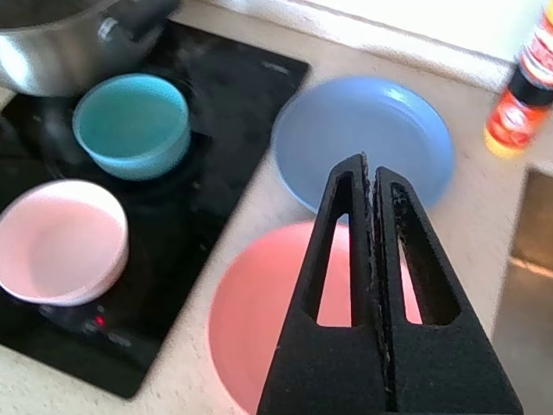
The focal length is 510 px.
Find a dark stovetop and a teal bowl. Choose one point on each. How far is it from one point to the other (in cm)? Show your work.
Dark stovetop: at (94, 339), depth ≈ 46.7 cm
Teal bowl: at (132, 113), depth ≈ 56.0 cm
Difference across the image ≈ 22.5 cm
Depth difference = 56.0 − 46.7 = 9.3 cm
Straight-line distance = √(difference across the image² + depth difference²) = √(22.5² + 9.3²) = 24.3 cm
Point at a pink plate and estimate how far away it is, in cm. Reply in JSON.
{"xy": [257, 282], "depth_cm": 49.4}
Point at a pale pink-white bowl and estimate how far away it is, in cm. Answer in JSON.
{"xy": [56, 251], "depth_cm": 49.7}
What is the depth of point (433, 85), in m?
0.655
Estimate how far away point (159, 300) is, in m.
0.490
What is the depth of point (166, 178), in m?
0.556
